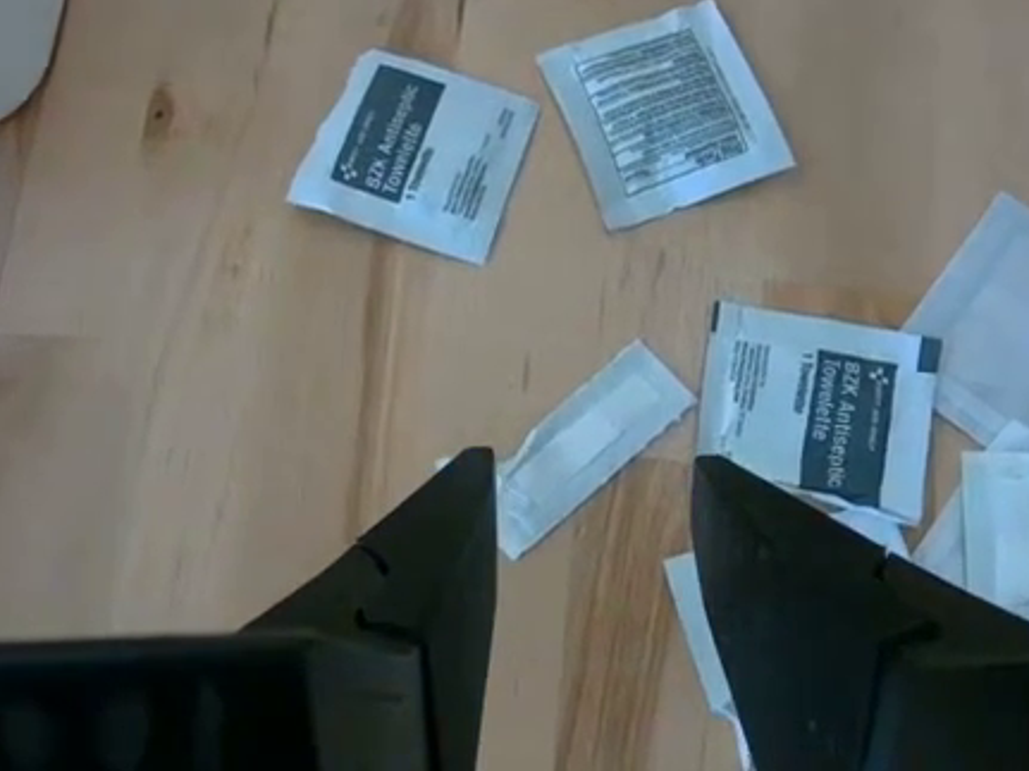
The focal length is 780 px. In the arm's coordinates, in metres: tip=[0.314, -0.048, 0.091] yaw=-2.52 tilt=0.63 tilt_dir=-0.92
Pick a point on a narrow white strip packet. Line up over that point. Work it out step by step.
Narrow white strip packet: at (595, 445)
Where the gripper would land: (584, 521)
Offset right in the image ≈ 0.003 m
Offset up in the image ≈ 0.018 m
Image right, in the arm's axes = (cos(yaw), sin(yaw)) = (cos(-2.52), sin(-2.52)) = (-0.813, -0.582)
Image up, in the arm's axes = (-sin(yaw), cos(yaw)) = (0.582, -0.813)
Move = offset right · image right + offset up · image up = 0.003 · (-0.813, -0.582) + 0.018 · (0.582, -0.813) = (0.008, -0.016) m
New position = tip + move = (0.314, -0.048) + (0.008, -0.016) = (0.322, -0.064) m
Distance to move = √(0.008² + (-0.016)²) = 0.018 m
Lined up before the move (within 0.02 m)? 0.018 < 0.02, so yes
